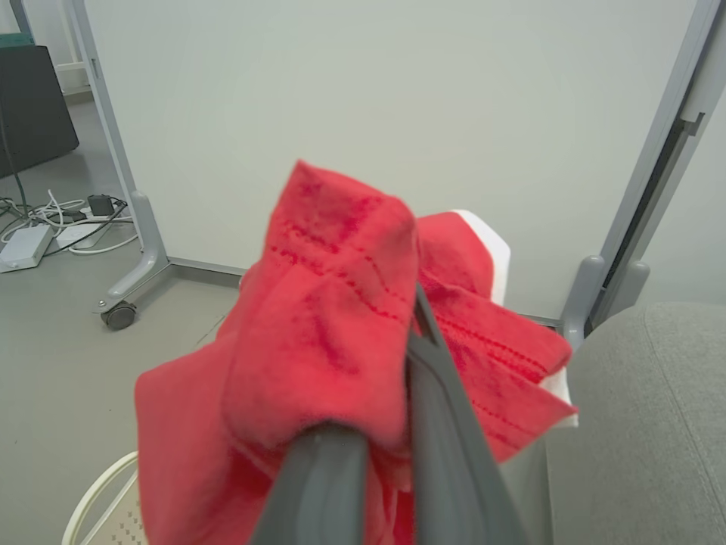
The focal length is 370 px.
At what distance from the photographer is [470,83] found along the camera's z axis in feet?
1.834

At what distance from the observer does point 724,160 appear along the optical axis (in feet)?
1.675

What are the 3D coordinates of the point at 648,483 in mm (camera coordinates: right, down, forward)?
(219, 163, 259)

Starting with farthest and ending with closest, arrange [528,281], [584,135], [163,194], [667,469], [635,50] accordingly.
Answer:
[163,194] → [528,281] → [584,135] → [635,50] → [667,469]

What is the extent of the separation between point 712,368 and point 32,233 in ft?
5.128

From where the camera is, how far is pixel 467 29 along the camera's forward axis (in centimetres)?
52.1

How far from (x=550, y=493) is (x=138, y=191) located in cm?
95.8

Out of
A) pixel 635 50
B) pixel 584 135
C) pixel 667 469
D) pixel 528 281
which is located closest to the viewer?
pixel 667 469

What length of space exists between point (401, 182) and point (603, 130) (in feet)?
1.114

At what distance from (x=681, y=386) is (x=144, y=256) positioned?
1.027 metres

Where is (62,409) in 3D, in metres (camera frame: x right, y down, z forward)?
(-0.532, 0.243, 0.675)

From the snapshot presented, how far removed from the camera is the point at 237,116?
0.694 metres

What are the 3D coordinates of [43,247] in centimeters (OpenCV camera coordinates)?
(-92.0, -7.1, 110.2)

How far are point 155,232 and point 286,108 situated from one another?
18.67 inches

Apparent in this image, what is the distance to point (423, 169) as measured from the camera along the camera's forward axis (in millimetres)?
653

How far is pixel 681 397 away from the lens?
0.282 metres

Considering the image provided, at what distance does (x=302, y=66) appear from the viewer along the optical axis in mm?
614

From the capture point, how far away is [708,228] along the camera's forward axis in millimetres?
571

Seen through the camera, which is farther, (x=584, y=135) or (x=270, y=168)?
(x=270, y=168)

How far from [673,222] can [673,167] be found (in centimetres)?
10.1

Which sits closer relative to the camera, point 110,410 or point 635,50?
point 635,50

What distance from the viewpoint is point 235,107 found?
0.684m

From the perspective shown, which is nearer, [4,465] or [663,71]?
[663,71]
